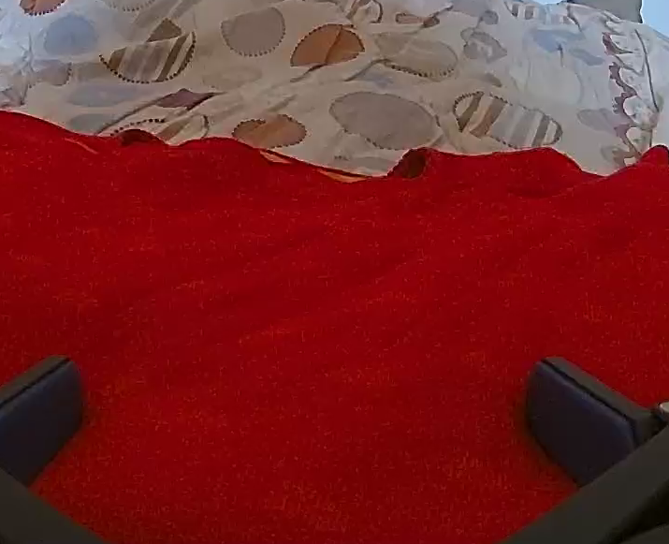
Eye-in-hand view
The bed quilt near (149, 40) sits 60 cm from the camera.
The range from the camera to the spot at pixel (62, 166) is 29 cm.
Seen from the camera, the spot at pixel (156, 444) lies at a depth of 16 cm.
